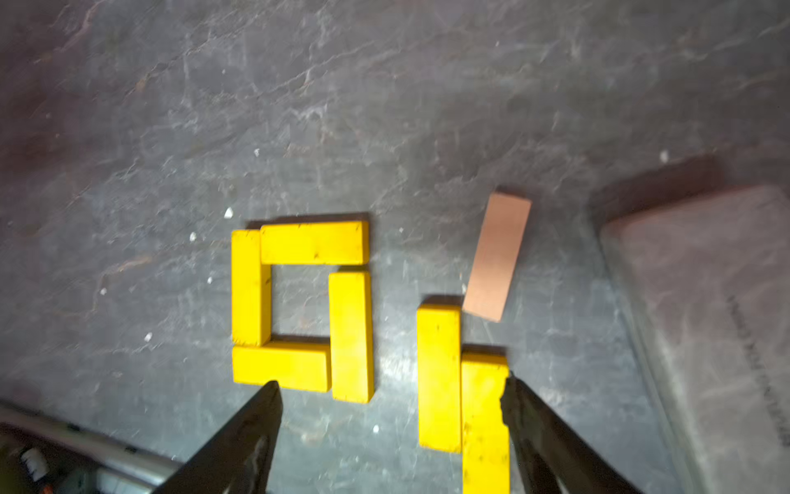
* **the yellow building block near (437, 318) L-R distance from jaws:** 3 centimetres to the right
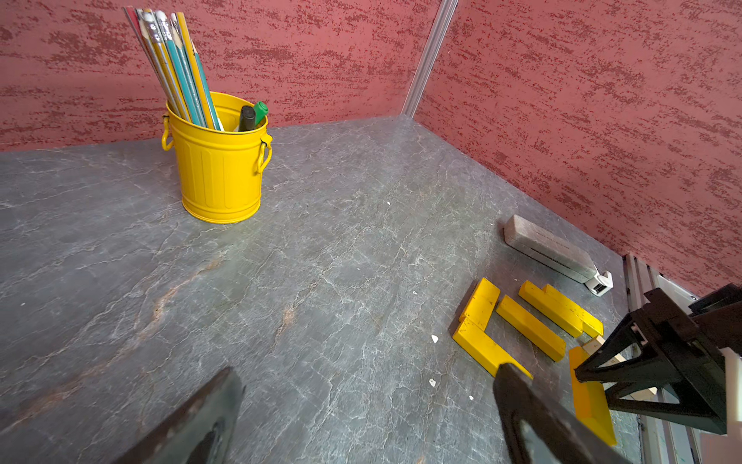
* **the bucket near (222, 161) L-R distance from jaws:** 15 centimetres to the left
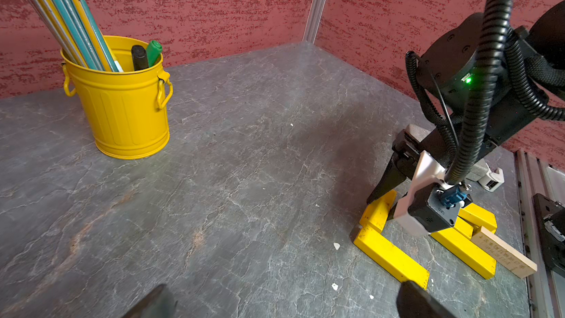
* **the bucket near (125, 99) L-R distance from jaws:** 18 centimetres to the left
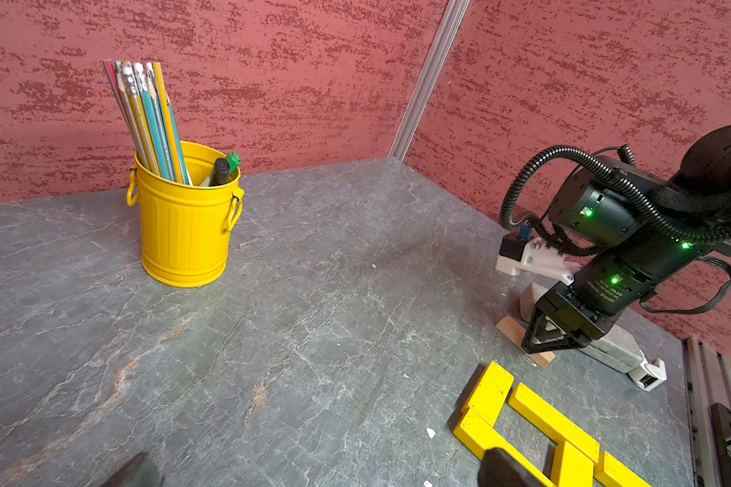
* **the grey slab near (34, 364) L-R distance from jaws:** 23 centimetres to the left
